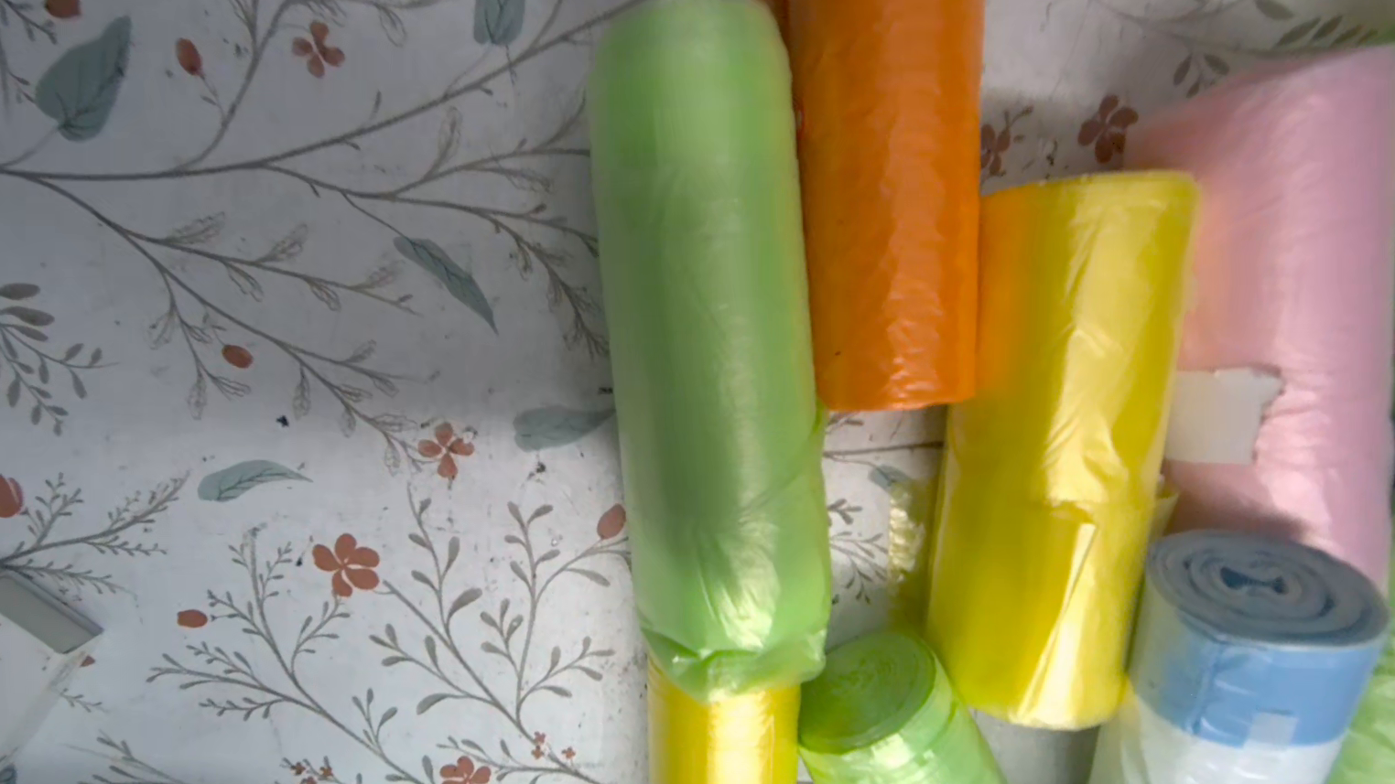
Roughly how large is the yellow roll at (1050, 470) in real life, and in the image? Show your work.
True size: about 12.6 cm
Edges: (1016, 722), (1091, 178)
Size in the image = sqrt((1091 - 1016)^2 + (722 - 178)^2) = 549 px
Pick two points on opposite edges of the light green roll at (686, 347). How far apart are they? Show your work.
True size: about 4.6 cm
Edges: (612, 354), (810, 336)
Size in the image = sqrt((810 - 612)^2 + (354 - 336)^2) = 199 px
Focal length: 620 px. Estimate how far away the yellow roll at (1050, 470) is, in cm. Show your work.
Distance = focal length * true size / size in the image = 620 * 12.6 / 549 = 14.2 cm
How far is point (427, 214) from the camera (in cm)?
17.0
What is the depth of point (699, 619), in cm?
15.3
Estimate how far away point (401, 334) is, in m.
0.176
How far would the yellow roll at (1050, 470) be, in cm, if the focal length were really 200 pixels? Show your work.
Distance = focal length * true size / size in the image = 200 * 12.6 / 549 = 4.6 cm
